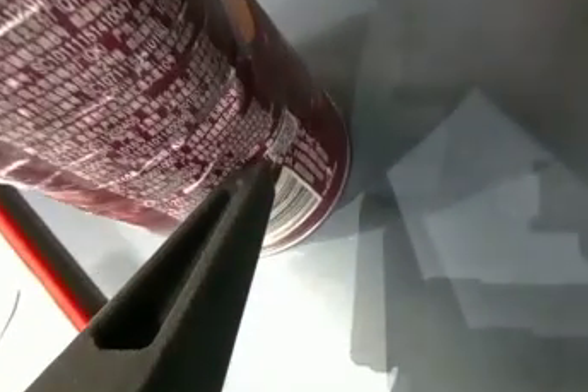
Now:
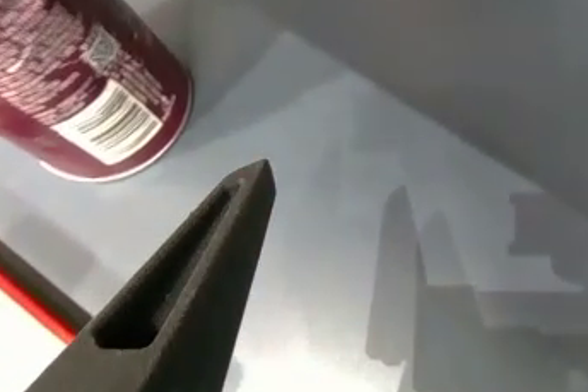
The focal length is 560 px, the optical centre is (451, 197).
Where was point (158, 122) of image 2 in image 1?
[318, 198]
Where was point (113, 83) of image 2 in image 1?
[286, 171]
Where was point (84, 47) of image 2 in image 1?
[269, 142]
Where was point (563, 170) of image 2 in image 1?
out of view
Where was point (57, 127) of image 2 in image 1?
hidden
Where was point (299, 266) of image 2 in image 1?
[453, 381]
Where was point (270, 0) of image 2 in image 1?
[444, 35]
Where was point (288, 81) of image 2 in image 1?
[457, 141]
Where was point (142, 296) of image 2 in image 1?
on the gripper
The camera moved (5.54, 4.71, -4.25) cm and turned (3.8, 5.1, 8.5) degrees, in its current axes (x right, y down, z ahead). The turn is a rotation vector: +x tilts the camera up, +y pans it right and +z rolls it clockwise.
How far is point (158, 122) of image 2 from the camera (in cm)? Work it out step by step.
In image 1: (318, 198)
Lens distortion: small
Corrected for the turn = (318, 198) rotated by (-3.8, -5.1, -8.5) degrees = (268, 260)
Shift in y = 260 − 122 = 138 px
Pixels from centre = 260 − 197 = 63 px
Depth = (focal length × move down − pixels from centre × move ahead) ÷ shift = (560 × 4.71 − 63 × (-4.25)) ÷ 138 = (2637.6 − (-267.75)) ÷ 138 = 2905.35 ÷ 138 = 21.1 cm
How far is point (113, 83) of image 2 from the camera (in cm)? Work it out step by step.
In image 1: (286, 171)
Lens distortion: small
Corrected for the turn = (286, 171) rotated by (-3.8, -5.1, -8.5) degrees = (231, 237)
Shift in y = 237 − 83 = 154 px
Pixels from centre = 237 − 197 = 40 px
Depth = (focal length × move down − pixels from centre × move ahead) ÷ shift = (560 × 4.71 − 40 × (-4.25)) ÷ 154 = (2637.6 − (-170)) ÷ 154 = 2807.6 ÷ 154 = 18.2 cm
